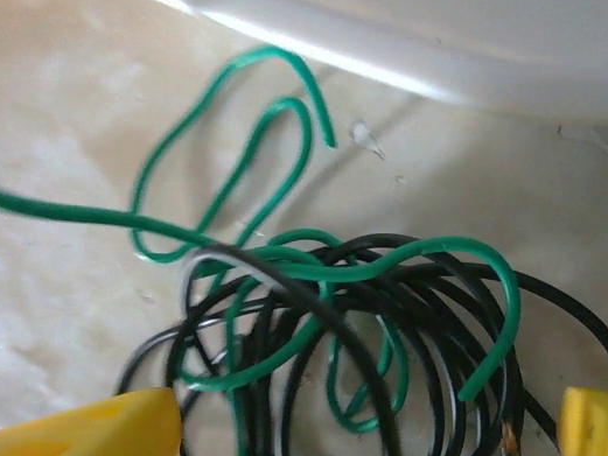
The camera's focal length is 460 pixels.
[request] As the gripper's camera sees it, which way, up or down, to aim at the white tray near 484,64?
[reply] up
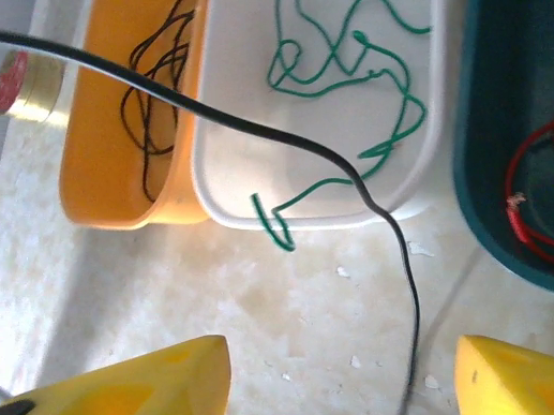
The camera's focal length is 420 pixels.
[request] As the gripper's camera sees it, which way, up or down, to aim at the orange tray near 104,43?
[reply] up
